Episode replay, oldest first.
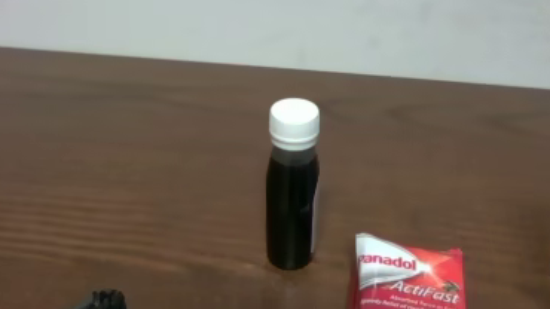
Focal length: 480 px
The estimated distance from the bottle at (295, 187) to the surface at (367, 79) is 33 cm.
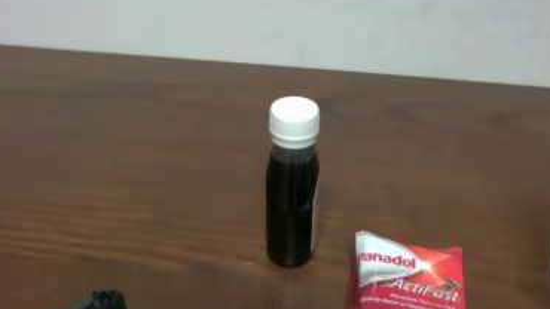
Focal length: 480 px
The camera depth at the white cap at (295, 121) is 28 cm.
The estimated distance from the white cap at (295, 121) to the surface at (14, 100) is 38 cm.
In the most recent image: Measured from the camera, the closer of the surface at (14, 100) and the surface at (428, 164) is the surface at (428, 164).
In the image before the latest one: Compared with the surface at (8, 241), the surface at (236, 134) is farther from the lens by 12 cm.
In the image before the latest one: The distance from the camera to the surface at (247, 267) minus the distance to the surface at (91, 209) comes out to -5 cm.
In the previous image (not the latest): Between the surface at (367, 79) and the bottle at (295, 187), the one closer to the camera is the bottle at (295, 187).
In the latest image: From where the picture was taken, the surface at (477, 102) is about 53 cm away.
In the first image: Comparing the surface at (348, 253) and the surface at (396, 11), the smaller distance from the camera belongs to the surface at (348, 253).
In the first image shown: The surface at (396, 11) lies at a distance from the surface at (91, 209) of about 38 cm.
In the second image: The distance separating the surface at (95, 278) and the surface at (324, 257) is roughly 15 cm.
